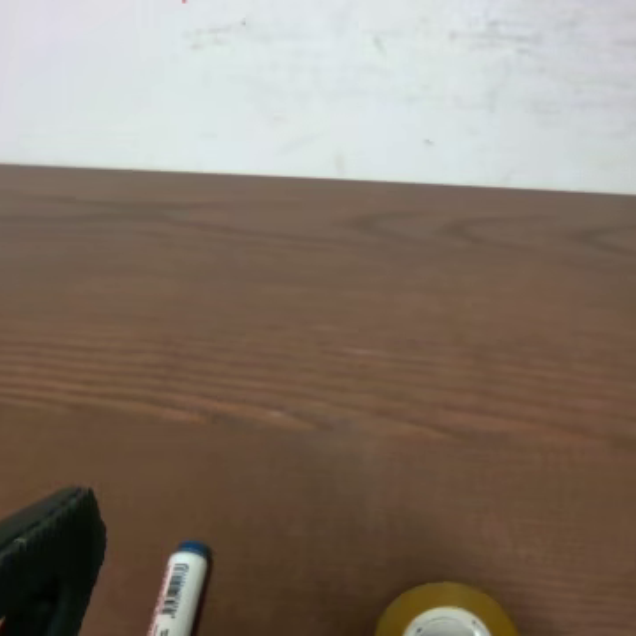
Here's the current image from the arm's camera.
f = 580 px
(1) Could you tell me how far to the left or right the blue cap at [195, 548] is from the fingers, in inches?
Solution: 2.7 inches to the left
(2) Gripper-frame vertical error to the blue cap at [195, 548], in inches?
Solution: 4.7 inches down
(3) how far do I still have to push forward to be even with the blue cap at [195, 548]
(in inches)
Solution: 4.0 inches
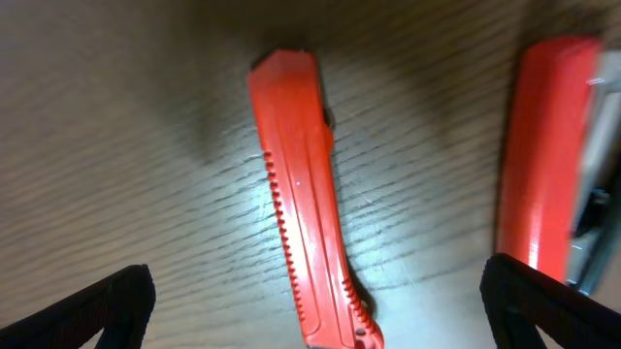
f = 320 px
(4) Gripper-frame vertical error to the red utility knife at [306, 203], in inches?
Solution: 0.5 inches up
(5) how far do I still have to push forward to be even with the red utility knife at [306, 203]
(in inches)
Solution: 1.2 inches
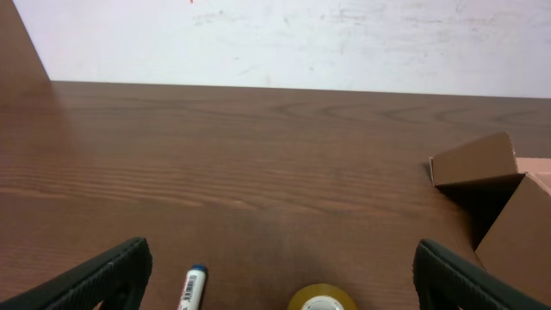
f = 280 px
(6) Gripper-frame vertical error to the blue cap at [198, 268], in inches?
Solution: 4.7 inches down
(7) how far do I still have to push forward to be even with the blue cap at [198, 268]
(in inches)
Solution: 4.0 inches
